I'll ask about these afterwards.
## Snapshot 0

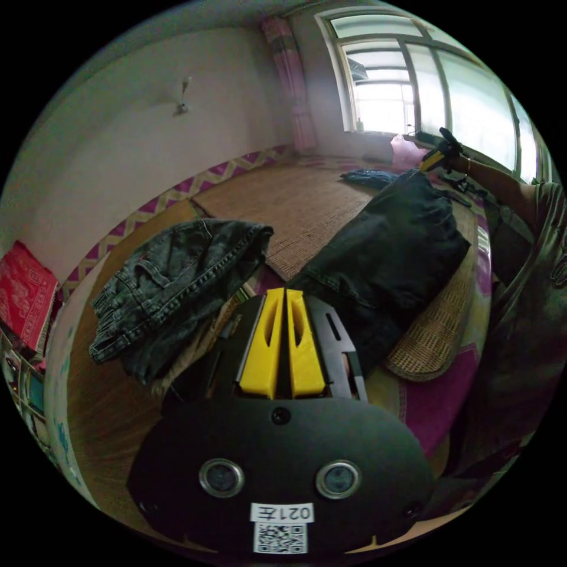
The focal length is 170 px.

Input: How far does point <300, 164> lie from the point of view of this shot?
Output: About 156.4 cm
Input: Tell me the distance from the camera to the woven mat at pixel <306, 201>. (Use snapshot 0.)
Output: About 81.7 cm
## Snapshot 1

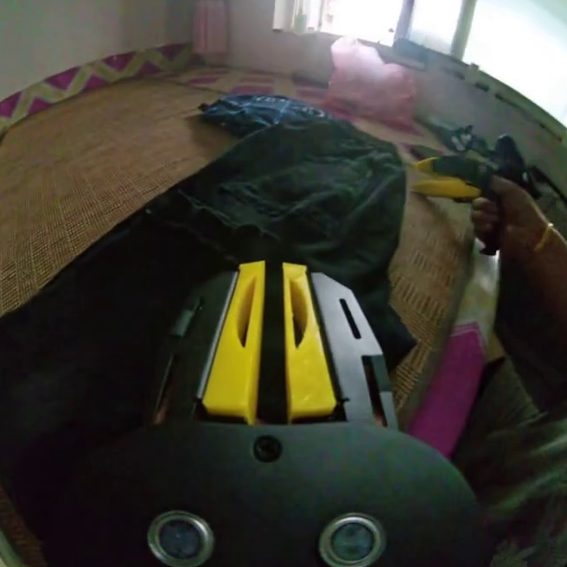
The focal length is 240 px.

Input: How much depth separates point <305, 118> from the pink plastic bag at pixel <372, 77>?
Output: About 16.4 cm
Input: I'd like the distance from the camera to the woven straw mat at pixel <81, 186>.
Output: About 43.2 cm
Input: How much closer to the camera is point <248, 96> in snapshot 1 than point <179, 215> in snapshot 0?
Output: 33.2 cm
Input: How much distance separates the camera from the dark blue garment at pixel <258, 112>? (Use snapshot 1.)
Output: About 60.8 cm
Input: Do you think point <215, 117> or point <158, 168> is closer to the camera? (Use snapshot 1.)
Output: Point <158, 168>
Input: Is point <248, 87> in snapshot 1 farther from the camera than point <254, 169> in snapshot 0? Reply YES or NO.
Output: NO
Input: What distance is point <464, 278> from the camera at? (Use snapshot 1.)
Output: About 42.5 cm
